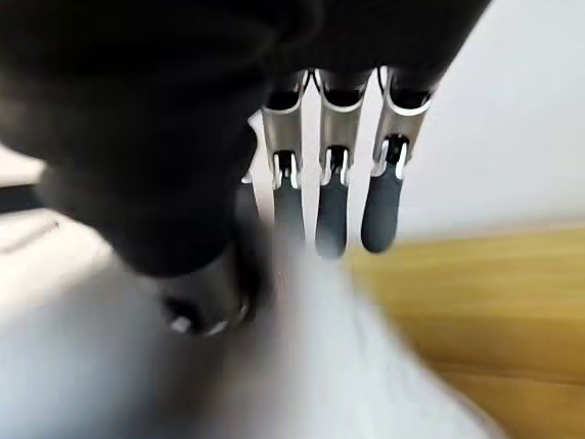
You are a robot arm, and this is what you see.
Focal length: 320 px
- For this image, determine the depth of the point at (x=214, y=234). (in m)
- I'd estimate 0.065 metres.
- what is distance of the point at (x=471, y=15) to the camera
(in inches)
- Its depth is about 2.4 inches.
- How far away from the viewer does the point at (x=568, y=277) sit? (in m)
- The point at (x=568, y=277) sits about 0.140 metres away.
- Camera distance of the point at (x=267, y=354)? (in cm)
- Depth: 9.3 centimetres.
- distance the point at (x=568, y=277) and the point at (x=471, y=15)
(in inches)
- About 5.1 inches.
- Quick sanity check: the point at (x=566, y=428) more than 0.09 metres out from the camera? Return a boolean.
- true
